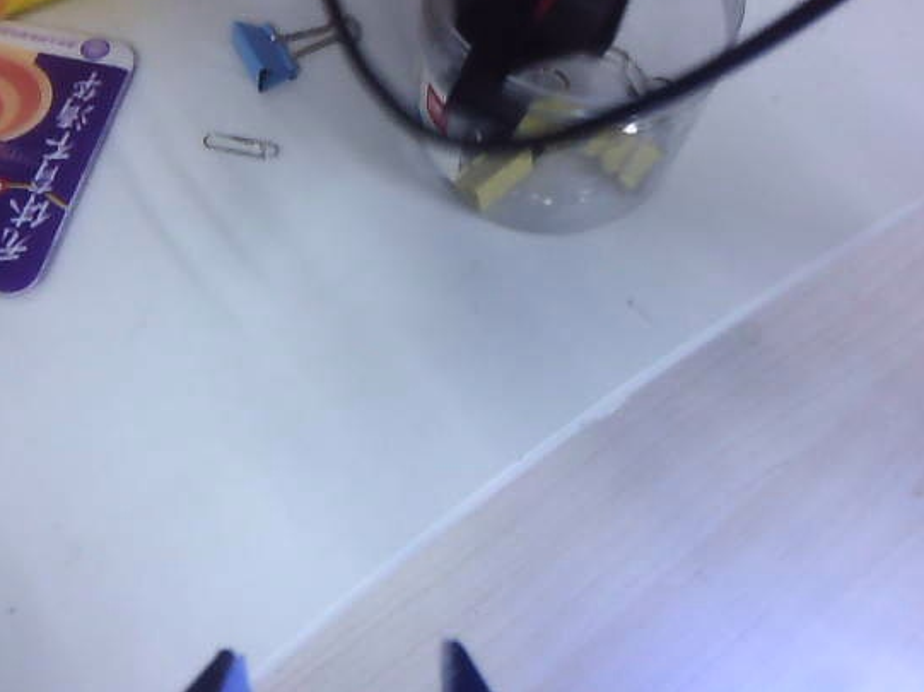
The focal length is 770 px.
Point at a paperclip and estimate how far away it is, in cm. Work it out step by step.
Pixel: (239, 146)
Opposite edges: (202, 140), (279, 151)
Span in the image = √((279 - 202)² + (151 - 140)²) = 78 px
Actual span ≈ 2.9 cm
Distance from the camera = focal length · actual span / span in the image = 770 · 2.9 / 78 = 28.6 cm
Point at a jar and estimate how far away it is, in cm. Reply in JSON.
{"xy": [588, 193], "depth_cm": 28.7}
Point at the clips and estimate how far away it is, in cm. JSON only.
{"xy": [502, 175], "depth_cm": 26.6}
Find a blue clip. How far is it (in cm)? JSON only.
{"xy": [263, 50], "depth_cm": 29.5}
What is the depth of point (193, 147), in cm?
28.5
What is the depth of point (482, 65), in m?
0.194
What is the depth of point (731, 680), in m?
0.281
